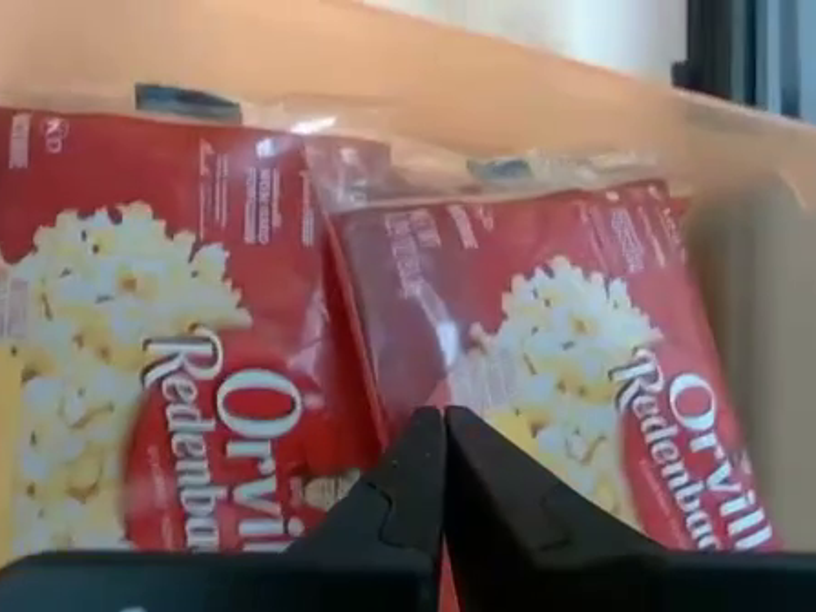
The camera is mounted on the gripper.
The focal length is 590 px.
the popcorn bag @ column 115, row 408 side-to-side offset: Left: 61 mm
